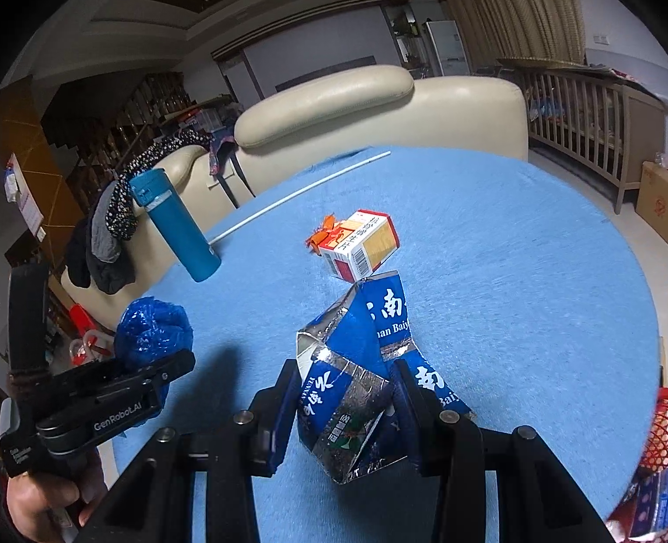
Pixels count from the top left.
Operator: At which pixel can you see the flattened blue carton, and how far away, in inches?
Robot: x=355, y=380, 4.0 in
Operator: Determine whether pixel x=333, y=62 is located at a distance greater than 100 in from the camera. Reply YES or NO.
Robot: YES
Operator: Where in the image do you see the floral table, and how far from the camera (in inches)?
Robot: no floral table in this image
